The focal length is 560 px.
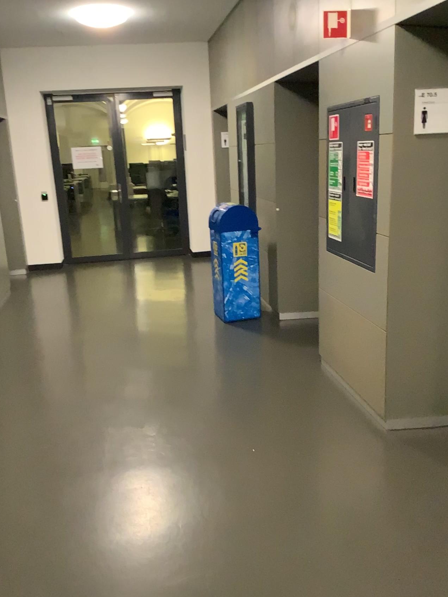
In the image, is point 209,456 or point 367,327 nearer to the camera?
point 209,456

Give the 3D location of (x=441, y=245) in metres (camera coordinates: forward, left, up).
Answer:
(2.86, -1.10, 0.27)

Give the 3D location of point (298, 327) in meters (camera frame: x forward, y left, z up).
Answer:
(4.99, -0.66, -0.25)

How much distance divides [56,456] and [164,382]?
106cm

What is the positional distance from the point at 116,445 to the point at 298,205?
2.80 meters

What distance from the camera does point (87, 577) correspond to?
7.02 feet

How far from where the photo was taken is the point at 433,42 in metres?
2.61

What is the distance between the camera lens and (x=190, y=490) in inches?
104

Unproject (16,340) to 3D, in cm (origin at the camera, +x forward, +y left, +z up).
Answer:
(484, 181, -36)

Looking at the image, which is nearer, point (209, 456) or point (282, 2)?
point (209, 456)

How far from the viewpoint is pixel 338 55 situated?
10.7 ft

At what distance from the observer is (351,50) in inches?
122

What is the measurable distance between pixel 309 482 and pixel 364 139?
1.84 metres

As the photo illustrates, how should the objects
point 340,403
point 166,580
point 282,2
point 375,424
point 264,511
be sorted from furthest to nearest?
point 282,2, point 340,403, point 375,424, point 264,511, point 166,580

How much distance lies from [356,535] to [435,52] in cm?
219

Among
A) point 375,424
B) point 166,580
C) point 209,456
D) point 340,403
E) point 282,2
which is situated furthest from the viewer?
point 282,2

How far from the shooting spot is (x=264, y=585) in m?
2.08

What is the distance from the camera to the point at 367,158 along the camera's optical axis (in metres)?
3.11

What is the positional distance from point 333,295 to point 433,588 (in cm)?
203

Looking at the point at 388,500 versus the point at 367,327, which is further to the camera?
the point at 367,327

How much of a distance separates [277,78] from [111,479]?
3.22 m

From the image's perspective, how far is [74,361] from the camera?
171 inches

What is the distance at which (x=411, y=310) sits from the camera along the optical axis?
9.71 ft
